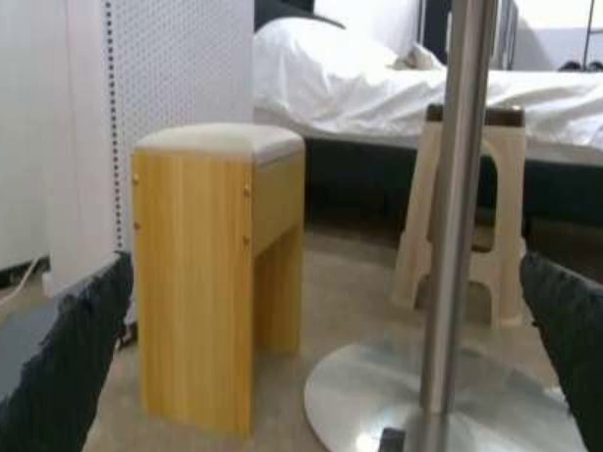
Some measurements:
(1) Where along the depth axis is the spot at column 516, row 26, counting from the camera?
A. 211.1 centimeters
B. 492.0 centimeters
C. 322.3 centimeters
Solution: B. 492.0 centimeters
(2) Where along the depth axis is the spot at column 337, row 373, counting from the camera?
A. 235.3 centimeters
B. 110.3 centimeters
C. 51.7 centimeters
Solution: B. 110.3 centimeters
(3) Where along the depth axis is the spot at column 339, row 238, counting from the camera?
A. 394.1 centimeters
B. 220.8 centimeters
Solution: B. 220.8 centimeters
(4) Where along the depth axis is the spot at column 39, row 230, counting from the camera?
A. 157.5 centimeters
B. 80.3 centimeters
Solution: A. 157.5 centimeters
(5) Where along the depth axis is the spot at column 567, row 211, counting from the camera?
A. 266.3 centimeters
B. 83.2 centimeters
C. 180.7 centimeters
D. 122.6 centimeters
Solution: C. 180.7 centimeters
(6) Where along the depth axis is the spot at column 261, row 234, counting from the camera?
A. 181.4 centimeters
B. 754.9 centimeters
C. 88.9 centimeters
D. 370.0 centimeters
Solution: C. 88.9 centimeters
